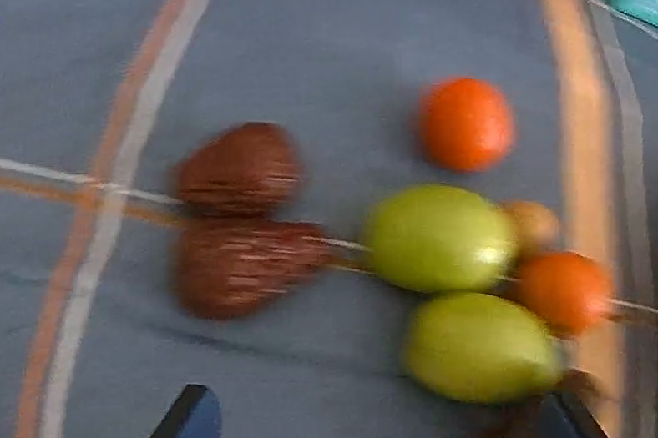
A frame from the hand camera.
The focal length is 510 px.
Is one of the green fruits narrow enough to fit between the fingers when they open to 2.4 centimetres? Format: JSON -> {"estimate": false}
hey, quick one: which side does the green fruits need to scoot toward to be centred horizontally in the picture? Format: JSON -> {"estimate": "left"}
